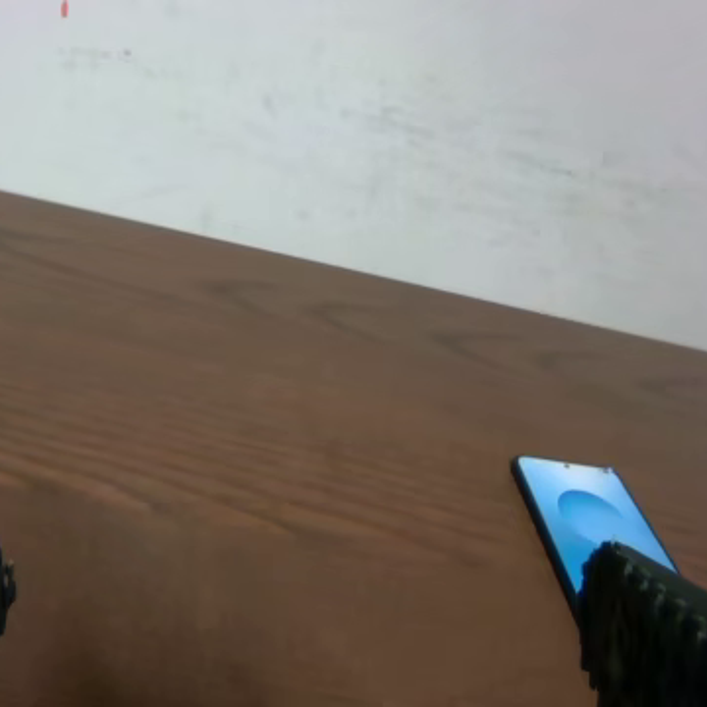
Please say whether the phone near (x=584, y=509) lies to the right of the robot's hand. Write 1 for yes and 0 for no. 1
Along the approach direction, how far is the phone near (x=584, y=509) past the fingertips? Approx. 23.2 cm.
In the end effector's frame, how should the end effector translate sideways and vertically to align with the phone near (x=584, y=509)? Right 17.6 cm, then down 18.1 cm.
